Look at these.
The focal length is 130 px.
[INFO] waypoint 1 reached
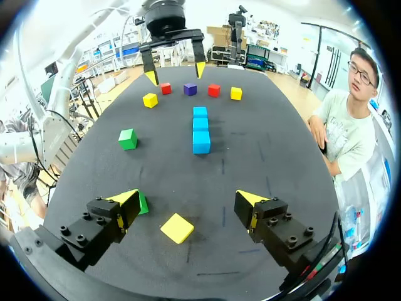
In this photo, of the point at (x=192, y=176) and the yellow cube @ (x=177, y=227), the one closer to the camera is the yellow cube @ (x=177, y=227).
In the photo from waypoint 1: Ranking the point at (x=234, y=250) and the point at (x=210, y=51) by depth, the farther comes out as the point at (x=210, y=51).
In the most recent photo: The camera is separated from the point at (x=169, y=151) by 253 millimeters.
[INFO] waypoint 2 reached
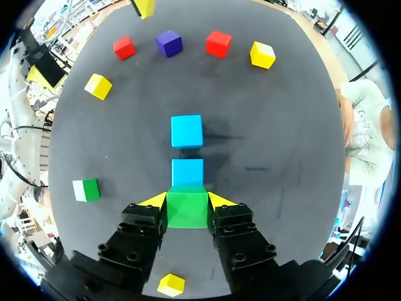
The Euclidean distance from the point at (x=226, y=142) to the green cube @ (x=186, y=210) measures 92 millimeters.
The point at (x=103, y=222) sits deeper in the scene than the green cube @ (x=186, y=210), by 60 millimeters.
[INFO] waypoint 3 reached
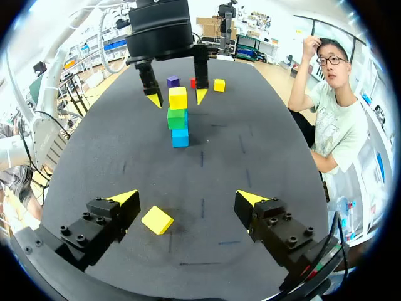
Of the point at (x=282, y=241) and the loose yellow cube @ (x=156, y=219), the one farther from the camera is the loose yellow cube @ (x=156, y=219).
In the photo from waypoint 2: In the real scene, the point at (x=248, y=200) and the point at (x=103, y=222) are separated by 216 millimeters, point to point.
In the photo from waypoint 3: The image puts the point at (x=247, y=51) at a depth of 2537 millimeters.
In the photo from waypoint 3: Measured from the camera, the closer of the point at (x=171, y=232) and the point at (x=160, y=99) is the point at (x=171, y=232).
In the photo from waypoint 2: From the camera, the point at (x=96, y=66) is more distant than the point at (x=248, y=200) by 39 millimeters.
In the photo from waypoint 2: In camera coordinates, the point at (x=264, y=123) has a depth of 151 millimeters.
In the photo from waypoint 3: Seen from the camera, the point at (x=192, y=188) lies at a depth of 205 millimeters.
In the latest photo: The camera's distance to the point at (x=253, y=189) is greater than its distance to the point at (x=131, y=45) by 109 millimeters.
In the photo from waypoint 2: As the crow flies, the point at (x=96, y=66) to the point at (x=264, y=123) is 318 millimeters.
